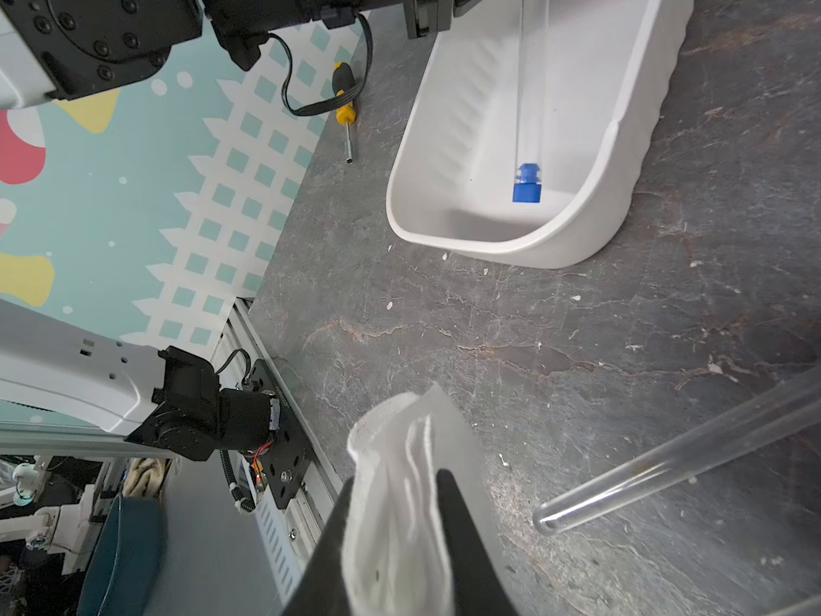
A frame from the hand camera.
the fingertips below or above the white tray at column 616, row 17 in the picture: below
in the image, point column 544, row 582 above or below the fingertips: below
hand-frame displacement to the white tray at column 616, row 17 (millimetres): 151 to the right / 134 up / 244 forward
